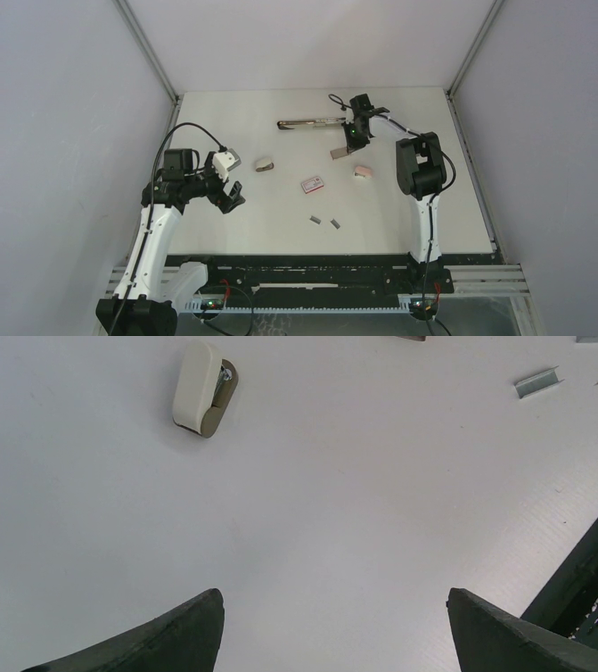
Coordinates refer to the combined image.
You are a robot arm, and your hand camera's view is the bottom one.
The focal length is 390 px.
Operator: How far to the side of the end effector does the staple strip located at column 537, row 382 lie?
Robot: Something like 168 millimetres right.
Operator: Camera distance of the staple strip located at column 537, row 382?
Robot: I'd estimate 318 millimetres.
